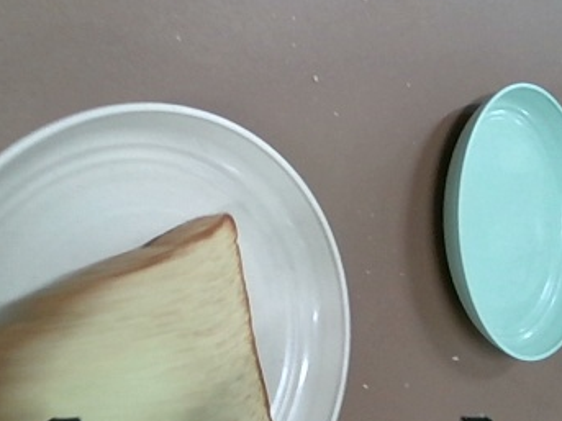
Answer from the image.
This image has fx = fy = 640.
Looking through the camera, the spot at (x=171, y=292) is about 25.1 cm away.
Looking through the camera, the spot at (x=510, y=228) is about 46.9 cm away.
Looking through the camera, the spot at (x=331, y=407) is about 31.6 cm away.
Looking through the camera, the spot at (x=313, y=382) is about 31.6 cm away.
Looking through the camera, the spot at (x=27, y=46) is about 24.8 cm away.
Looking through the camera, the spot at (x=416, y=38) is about 41.2 cm away.
